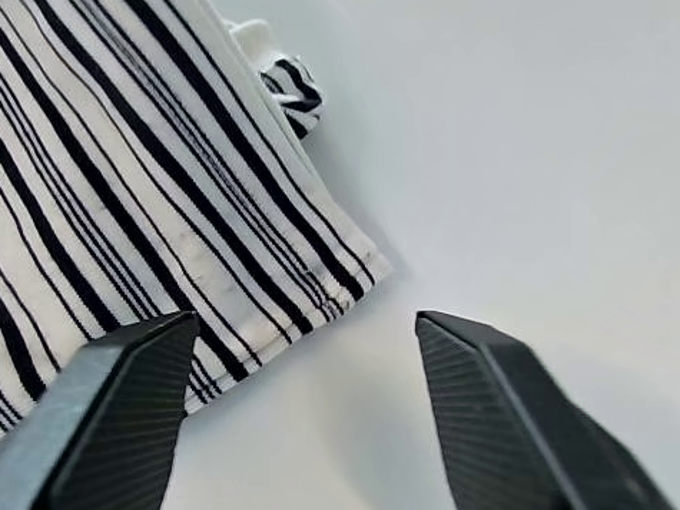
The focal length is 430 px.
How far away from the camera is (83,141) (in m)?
0.135

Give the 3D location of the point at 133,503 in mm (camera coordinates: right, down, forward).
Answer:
(-33, 39, 64)

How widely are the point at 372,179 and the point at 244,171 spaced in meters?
0.040

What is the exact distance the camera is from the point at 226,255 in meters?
0.131

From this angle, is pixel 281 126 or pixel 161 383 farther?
pixel 281 126

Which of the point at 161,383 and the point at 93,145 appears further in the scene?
the point at 93,145

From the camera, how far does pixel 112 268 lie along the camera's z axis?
13.1 cm

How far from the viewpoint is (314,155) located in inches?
5.44

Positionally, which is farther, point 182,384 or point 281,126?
point 281,126

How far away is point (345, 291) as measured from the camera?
13.0 centimetres

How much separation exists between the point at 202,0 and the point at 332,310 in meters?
0.105

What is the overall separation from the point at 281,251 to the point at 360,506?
0.076m

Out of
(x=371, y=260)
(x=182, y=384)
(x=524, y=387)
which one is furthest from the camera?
(x=371, y=260)

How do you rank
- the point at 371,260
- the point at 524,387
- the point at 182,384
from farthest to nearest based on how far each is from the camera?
the point at 371,260
the point at 182,384
the point at 524,387

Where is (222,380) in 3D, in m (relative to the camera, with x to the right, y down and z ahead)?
(-0.035, 0.037, 0.124)

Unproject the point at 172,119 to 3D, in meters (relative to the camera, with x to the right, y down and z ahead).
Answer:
(-0.052, -0.042, 0.136)

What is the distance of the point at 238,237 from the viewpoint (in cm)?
13.2

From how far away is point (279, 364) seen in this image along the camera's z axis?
0.126m

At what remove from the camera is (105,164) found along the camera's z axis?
0.439 feet

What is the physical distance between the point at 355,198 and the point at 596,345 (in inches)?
3.10

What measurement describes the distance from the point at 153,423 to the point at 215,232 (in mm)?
69

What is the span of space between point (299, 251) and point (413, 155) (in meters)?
0.045

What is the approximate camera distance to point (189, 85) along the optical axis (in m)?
0.138
